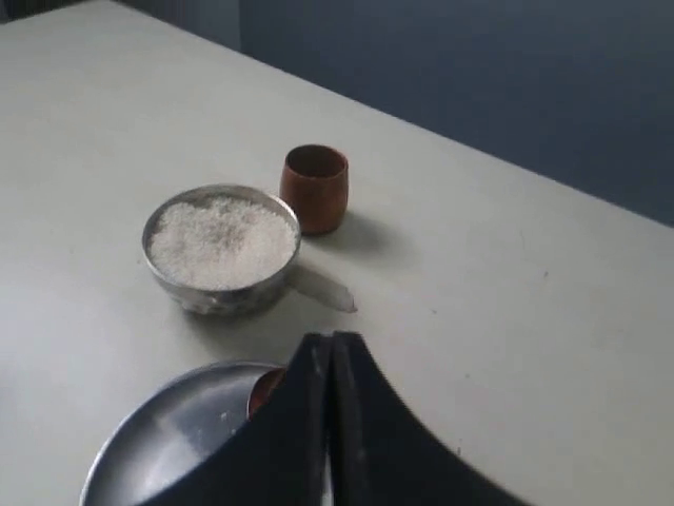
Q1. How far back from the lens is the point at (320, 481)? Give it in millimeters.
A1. 65 mm

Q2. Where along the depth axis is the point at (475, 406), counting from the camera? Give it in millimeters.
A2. 430 mm

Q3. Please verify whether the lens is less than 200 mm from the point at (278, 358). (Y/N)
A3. N

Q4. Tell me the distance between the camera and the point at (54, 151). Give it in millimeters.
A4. 641 mm

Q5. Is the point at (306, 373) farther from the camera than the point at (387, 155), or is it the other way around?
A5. the point at (387, 155)

